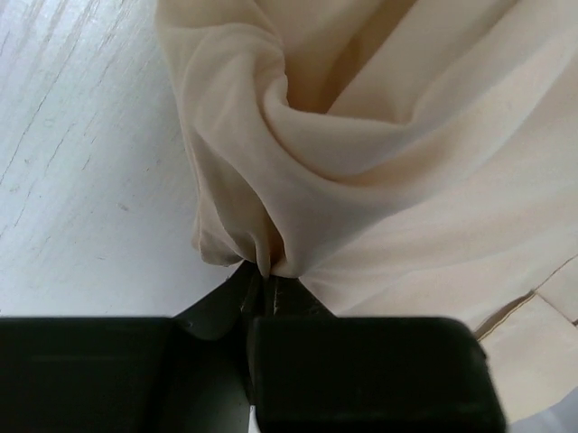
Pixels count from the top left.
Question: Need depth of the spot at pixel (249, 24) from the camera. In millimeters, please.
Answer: 100 mm

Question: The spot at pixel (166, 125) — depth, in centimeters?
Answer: 11.7 cm

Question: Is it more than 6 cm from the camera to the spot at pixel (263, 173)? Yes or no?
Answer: yes

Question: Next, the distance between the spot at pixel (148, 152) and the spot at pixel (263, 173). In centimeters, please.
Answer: 4.2 cm

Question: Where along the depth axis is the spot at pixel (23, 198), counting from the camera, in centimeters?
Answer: 12.0 cm

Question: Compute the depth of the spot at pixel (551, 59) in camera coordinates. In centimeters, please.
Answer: 11.8 cm

